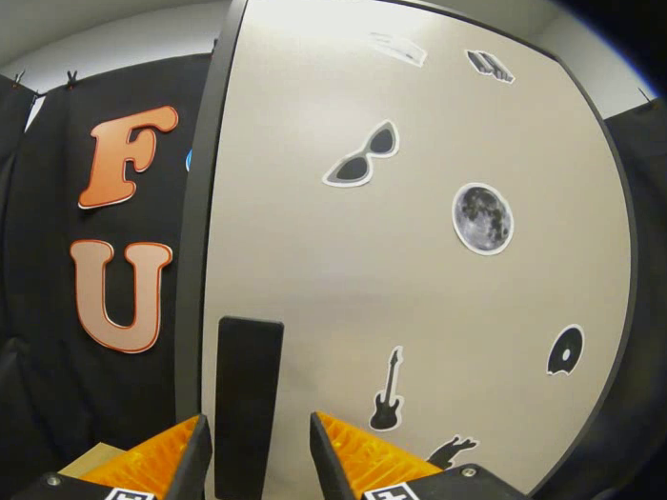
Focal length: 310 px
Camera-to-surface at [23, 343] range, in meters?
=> 0.465 meters
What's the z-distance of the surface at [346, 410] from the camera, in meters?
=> 0.164 meters
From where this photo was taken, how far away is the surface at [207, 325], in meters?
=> 0.165 meters
